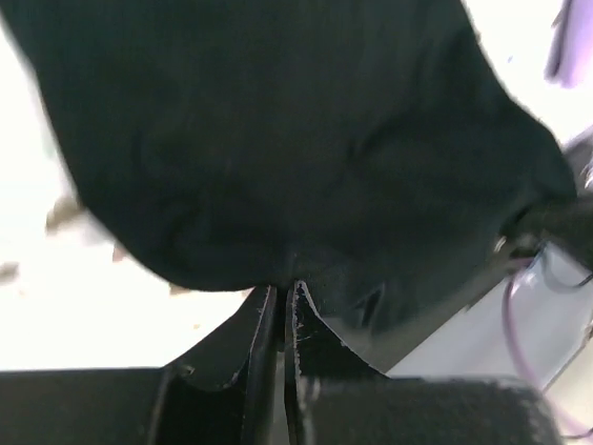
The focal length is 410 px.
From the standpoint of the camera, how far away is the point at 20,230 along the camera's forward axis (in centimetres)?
15.9

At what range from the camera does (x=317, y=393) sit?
0.106ft

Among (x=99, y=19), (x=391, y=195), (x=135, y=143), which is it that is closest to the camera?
(x=99, y=19)

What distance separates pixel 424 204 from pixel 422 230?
0.017 m

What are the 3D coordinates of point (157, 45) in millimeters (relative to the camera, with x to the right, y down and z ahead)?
(-54, -69, 160)

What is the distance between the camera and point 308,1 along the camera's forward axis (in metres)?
0.189

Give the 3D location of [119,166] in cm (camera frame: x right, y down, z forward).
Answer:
(-7.3, -2.3, 16.9)

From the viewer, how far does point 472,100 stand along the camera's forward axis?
0.270 m

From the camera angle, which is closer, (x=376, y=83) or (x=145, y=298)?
(x=145, y=298)

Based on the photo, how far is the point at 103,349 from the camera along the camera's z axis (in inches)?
7.88

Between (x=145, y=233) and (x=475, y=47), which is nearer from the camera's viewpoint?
(x=145, y=233)

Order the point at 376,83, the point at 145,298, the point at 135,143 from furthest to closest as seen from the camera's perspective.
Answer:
the point at 376,83
the point at 145,298
the point at 135,143

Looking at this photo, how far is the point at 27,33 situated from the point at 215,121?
7.4cm

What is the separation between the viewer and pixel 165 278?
0.201 meters

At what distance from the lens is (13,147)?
0.147 meters

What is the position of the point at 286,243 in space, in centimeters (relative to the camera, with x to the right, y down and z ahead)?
(-0.6, 1.2, 23.1)

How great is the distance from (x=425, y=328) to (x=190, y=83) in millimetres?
307

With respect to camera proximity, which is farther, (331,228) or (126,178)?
(331,228)

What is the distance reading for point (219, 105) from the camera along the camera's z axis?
7.26 inches

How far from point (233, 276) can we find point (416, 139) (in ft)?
0.470

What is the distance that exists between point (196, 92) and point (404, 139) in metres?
0.137

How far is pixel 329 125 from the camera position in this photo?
22.4cm

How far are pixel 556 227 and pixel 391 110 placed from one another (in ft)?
0.366
